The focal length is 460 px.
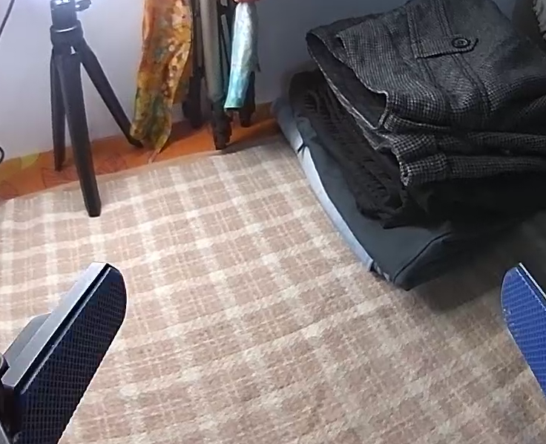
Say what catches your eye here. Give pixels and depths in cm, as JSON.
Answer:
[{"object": "tripod", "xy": [67, 28], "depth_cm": 34.7}, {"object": "checked cover", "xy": [248, 272], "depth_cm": 37.1}]

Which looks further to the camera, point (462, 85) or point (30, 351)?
point (462, 85)

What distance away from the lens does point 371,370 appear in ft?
1.001

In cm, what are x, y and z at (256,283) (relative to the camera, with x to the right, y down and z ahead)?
(-1.4, 5.0, 36.3)

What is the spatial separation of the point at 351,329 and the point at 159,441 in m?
0.158

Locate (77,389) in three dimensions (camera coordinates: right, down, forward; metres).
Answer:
(-0.039, 0.034, 0.081)

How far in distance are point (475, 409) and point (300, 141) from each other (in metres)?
0.300

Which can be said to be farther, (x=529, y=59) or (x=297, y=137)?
(x=297, y=137)

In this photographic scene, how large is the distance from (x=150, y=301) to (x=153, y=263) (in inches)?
1.55

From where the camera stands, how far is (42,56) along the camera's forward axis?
0.401 meters

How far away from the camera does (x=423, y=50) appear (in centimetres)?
37.4

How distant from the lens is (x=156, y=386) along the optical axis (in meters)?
0.299

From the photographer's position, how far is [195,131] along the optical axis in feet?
1.686

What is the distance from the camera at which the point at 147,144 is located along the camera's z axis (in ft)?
1.614

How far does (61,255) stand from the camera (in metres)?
0.380

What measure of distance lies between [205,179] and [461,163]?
0.253m

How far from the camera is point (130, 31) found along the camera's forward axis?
0.410 metres

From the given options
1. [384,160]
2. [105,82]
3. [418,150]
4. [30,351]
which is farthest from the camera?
[105,82]
